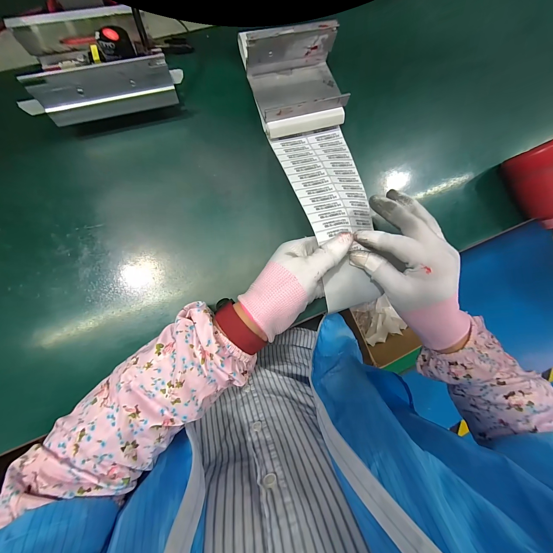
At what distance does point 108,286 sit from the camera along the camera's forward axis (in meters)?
0.284

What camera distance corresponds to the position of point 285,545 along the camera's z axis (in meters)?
0.163

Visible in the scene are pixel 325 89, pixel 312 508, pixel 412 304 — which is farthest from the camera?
pixel 325 89

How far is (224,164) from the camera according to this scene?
31.5 cm

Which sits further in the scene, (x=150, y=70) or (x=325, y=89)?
(x=325, y=89)

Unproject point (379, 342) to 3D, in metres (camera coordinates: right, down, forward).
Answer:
(0.393, 0.253, 0.958)

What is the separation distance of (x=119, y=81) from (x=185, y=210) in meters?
0.137

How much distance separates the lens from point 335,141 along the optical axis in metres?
0.338

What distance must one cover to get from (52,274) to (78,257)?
0.032 meters

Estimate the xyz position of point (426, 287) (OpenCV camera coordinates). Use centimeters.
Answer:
(14.4, 1.0, 24.0)

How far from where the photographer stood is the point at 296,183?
0.297 metres

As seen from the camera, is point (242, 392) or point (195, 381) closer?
point (195, 381)

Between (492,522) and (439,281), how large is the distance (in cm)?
17.1

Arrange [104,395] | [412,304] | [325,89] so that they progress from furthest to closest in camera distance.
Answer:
[325,89] > [412,304] > [104,395]

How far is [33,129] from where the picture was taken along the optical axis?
0.946ft

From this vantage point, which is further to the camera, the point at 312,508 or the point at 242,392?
the point at 242,392

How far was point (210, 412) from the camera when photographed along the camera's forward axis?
329 mm

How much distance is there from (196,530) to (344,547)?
0.319 ft

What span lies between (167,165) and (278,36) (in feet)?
0.636

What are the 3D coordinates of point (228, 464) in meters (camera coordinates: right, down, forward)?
(-0.048, 0.187, 0.250)

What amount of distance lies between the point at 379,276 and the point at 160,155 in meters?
0.295

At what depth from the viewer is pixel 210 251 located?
1.010 ft

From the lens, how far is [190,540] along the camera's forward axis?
0.151 meters
